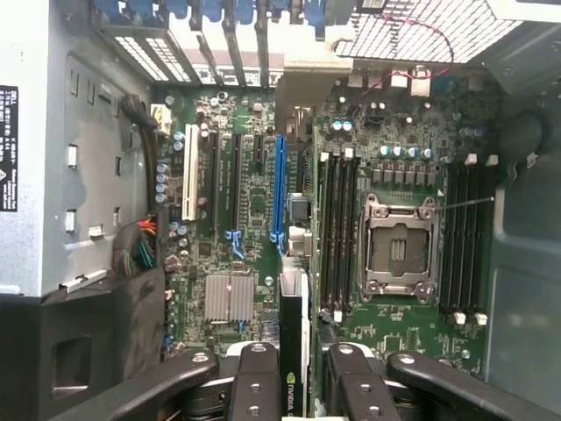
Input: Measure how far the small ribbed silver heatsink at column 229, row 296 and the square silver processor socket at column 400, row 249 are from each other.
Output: roughly 16.7 cm
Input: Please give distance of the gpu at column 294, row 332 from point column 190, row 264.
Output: roughly 21.9 cm
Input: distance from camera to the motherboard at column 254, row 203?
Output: roughly 32.4 cm
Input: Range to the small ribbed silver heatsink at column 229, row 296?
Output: roughly 32.1 cm
